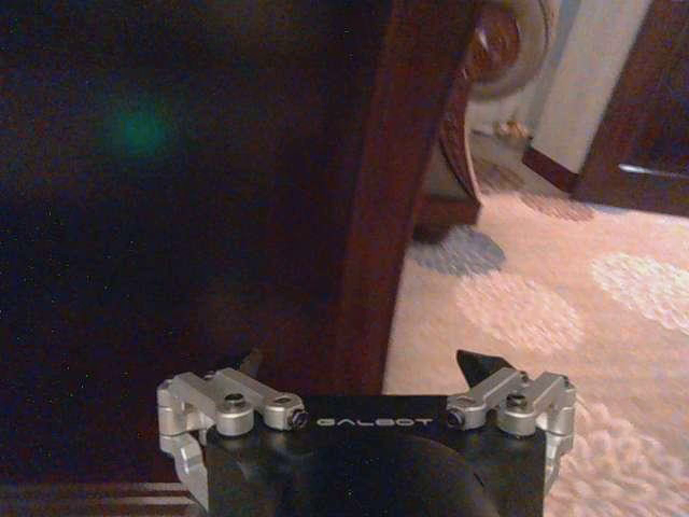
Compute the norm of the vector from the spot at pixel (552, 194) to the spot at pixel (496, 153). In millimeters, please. 565
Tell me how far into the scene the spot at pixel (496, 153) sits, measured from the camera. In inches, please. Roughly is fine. 93
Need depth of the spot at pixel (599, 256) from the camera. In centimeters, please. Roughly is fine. 140
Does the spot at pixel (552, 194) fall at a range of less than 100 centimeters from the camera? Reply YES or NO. NO
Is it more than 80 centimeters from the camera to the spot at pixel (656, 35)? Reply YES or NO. YES
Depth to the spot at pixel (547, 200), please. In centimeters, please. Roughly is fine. 180
